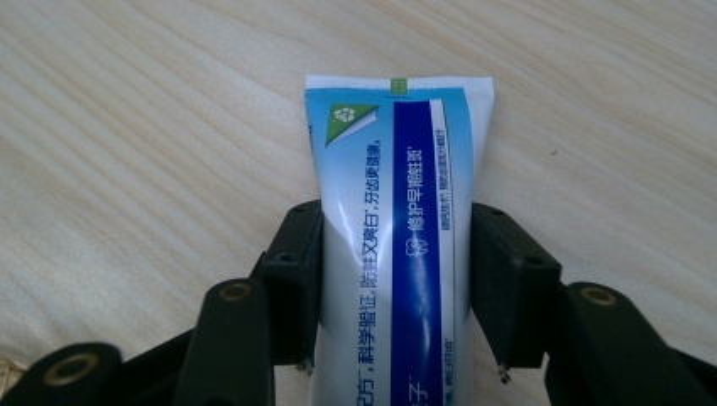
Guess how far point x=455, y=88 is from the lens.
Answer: About 9.4 cm.
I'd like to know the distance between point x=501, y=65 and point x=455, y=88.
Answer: About 4.5 cm.
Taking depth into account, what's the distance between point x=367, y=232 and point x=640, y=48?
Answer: About 12.4 cm.
